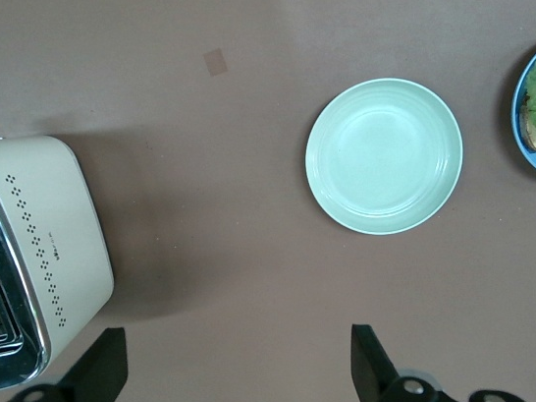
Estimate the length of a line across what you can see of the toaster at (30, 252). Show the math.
Real size ≈ 26.3 cm
Edge pixels: (30, 138), (30, 378)
Size in pixels = 378 - 138 = 240 px
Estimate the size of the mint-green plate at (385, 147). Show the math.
Real size ≈ 20.0 cm
Edge pixels: (383, 79), (383, 234)
Size in pixels = 234 - 79 = 155 px
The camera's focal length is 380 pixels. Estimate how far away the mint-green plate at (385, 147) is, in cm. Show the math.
Distance = focal length * real size / size in pixels = 380 * 20.0 / 155 = 49.0 cm
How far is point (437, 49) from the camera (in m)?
0.477
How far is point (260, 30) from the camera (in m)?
0.476
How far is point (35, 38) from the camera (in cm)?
48.4
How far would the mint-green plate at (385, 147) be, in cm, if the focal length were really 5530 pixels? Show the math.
Distance = focal length * real size / size in pixels = 5530 * 20.0 / 155 = 713.5 cm
